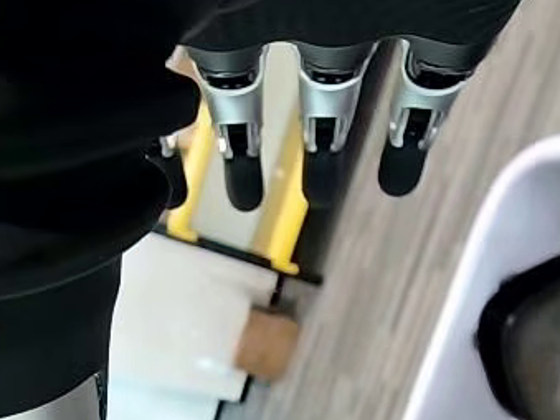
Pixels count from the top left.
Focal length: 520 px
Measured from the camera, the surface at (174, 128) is 3 in away.
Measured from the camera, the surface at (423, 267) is 45 in away.
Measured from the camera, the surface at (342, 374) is 50 in away.
